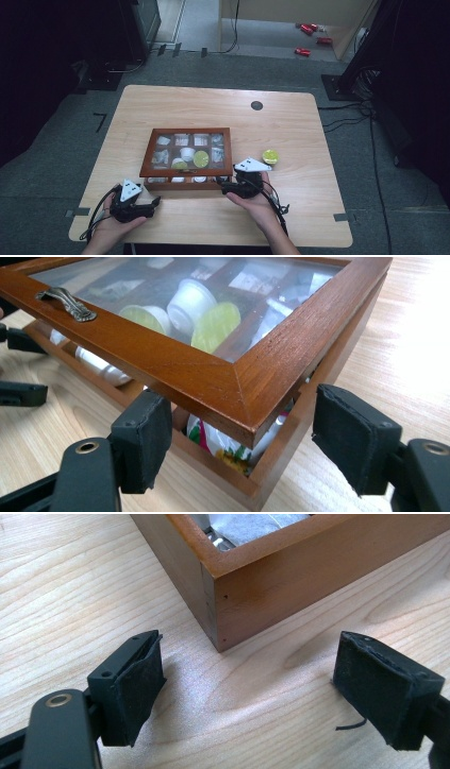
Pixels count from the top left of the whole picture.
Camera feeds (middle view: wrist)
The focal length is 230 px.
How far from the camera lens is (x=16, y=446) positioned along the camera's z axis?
20.0 centimetres

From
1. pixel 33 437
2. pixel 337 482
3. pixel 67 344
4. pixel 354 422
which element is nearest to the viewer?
pixel 354 422

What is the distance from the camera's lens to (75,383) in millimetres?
235

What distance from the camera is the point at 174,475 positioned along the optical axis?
0.16 metres

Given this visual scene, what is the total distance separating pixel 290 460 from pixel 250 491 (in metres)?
0.06

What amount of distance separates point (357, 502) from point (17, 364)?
1.197 ft

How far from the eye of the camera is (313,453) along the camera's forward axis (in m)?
0.16

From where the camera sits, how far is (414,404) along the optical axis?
0.16m

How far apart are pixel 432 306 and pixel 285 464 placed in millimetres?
215

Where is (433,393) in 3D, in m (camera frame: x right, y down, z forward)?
(0.152, 0.007, 0.167)

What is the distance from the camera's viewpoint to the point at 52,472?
7.06 inches

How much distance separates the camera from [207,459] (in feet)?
0.31

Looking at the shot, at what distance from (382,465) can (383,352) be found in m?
0.16

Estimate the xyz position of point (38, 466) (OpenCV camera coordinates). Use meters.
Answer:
(-0.149, 0.066, 0.184)

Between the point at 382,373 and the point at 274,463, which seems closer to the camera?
the point at 274,463

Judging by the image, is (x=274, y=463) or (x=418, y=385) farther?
(x=418, y=385)

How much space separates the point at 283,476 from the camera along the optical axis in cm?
15.0
